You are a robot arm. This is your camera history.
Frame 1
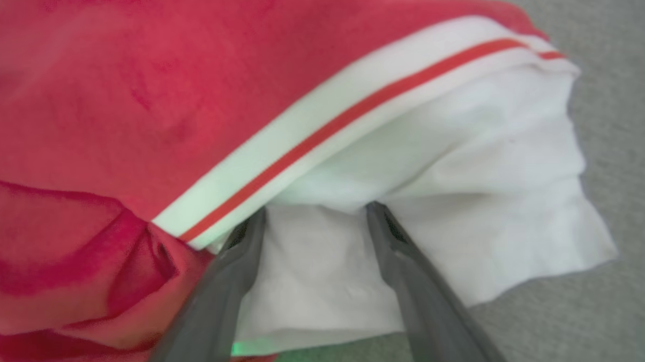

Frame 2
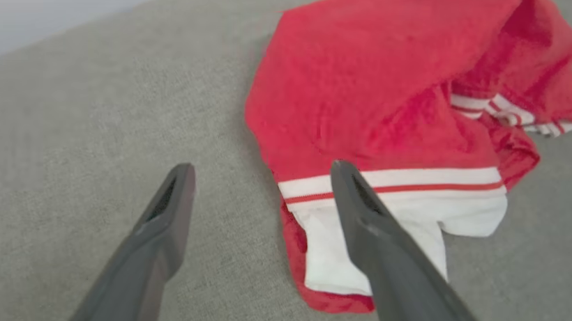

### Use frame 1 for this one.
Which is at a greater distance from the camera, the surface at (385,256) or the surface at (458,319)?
the surface at (385,256)

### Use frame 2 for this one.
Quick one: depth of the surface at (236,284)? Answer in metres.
0.222 metres

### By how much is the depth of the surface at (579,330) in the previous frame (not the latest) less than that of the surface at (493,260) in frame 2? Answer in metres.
0.156 metres

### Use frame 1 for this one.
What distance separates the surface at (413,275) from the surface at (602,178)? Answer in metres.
0.080 metres

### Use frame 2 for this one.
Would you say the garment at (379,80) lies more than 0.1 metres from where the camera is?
yep

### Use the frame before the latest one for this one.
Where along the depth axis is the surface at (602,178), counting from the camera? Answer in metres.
0.090 metres

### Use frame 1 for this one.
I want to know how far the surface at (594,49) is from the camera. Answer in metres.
0.103 metres

